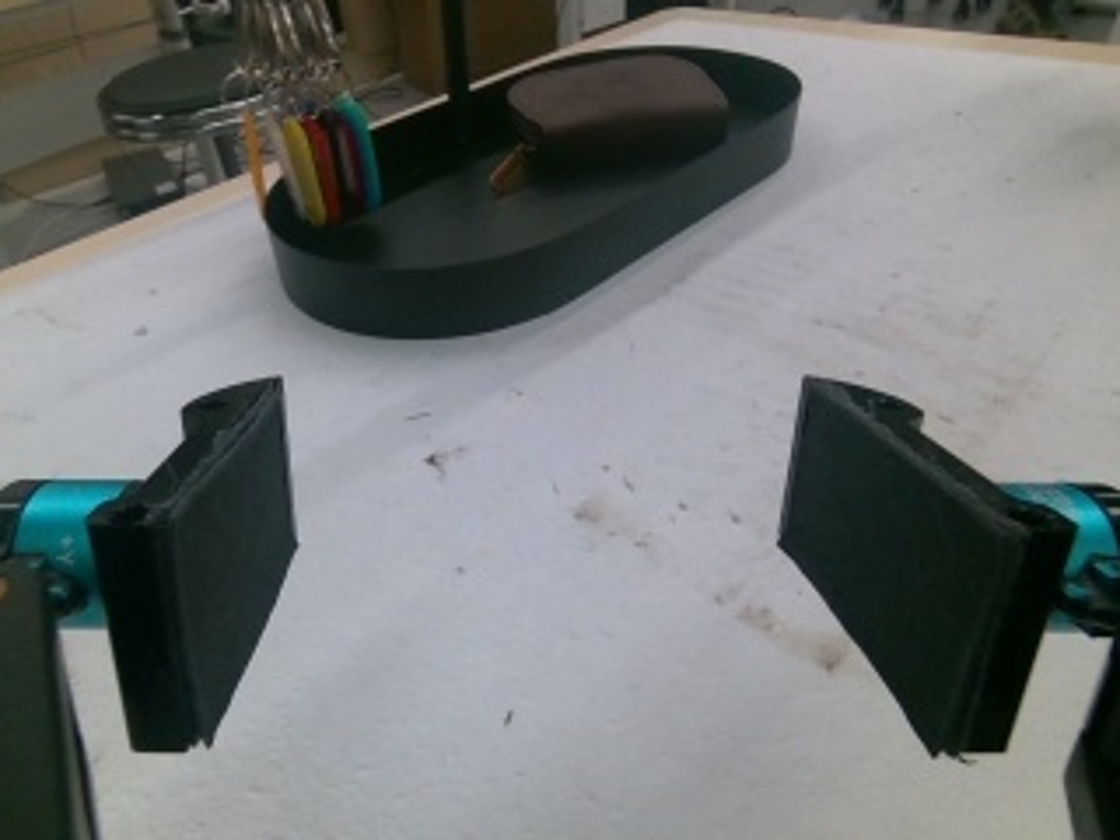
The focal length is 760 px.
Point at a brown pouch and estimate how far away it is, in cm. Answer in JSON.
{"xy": [628, 110], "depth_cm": 38.3}
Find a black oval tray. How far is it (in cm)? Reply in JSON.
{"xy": [453, 267], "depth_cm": 26.7}
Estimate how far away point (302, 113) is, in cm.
31.6
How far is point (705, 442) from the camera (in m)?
0.23
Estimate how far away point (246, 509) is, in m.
0.09
